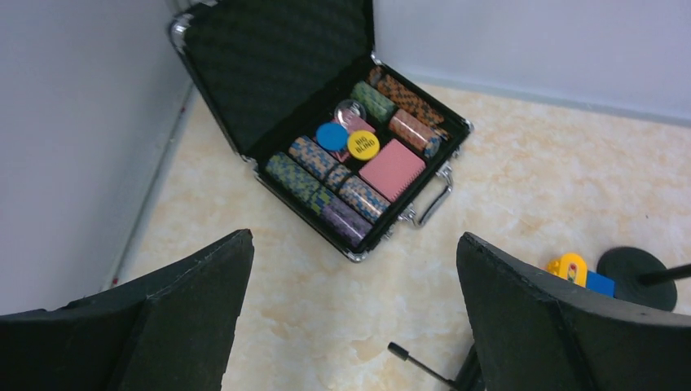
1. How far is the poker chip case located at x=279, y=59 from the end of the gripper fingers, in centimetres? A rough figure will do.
39
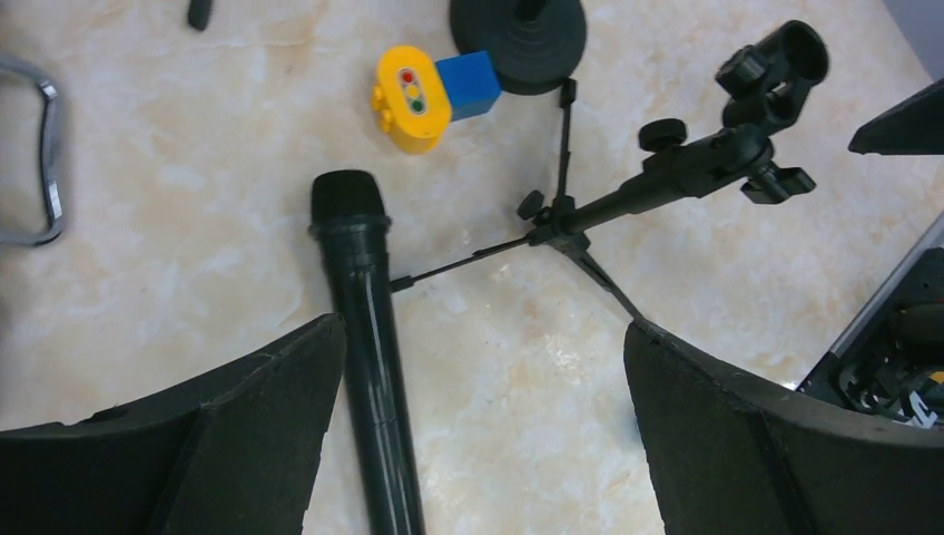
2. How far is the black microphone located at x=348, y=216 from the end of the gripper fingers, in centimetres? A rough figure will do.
15
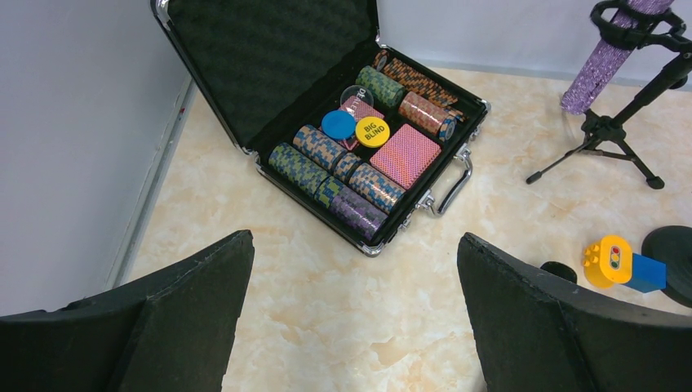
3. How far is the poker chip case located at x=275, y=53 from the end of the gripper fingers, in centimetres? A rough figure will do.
37
